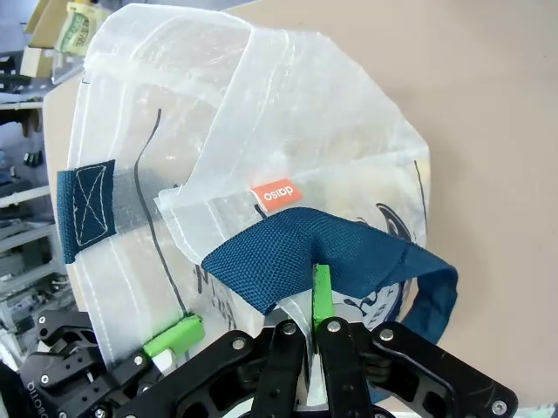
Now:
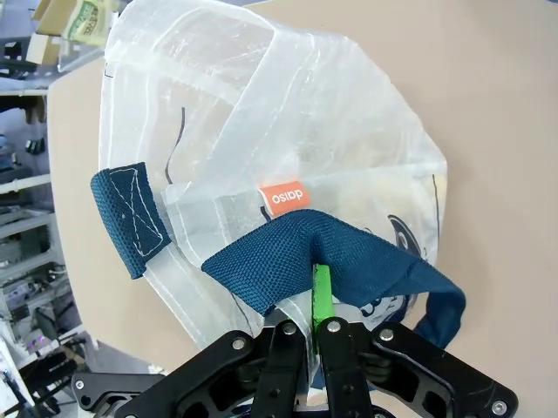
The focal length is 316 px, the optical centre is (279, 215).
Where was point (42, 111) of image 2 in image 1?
[37, 123]
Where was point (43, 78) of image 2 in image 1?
[38, 91]
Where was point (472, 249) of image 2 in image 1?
[462, 232]
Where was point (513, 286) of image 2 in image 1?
[506, 267]
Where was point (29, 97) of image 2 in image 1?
[24, 110]
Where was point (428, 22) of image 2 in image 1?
[405, 12]
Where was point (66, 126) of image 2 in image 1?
[62, 135]
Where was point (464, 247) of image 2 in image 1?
[453, 230]
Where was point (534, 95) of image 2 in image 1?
[514, 76]
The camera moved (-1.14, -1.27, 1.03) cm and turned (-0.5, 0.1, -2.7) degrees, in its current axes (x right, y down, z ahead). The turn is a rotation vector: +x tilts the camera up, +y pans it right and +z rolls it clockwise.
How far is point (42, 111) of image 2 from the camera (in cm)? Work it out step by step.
In image 1: (37, 123)
Lens distortion: too large to triangulate
Estimated depth ≈ 175.5 cm
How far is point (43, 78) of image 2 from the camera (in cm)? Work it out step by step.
In image 1: (38, 91)
Lens distortion: too large to triangulate
Estimated depth ≈ 174.1 cm
